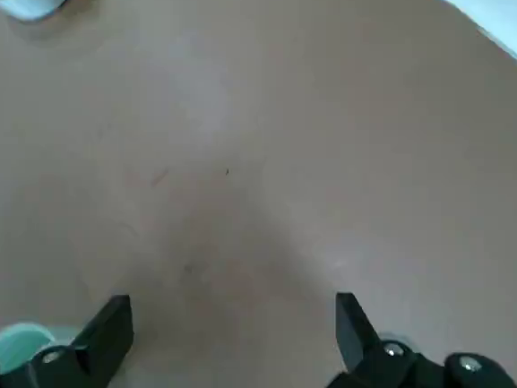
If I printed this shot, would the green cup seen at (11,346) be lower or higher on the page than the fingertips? The green cup seen at (11,346) is lower in the shot.
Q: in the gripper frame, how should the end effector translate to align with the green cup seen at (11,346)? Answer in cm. Needs 18.1 cm to the left and 9.1 cm down to point at the green cup seen at (11,346).
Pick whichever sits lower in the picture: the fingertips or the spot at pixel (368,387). The spot at pixel (368,387) is lower in the picture.
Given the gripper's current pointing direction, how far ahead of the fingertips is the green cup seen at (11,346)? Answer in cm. The green cup seen at (11,346): 10.1 cm.
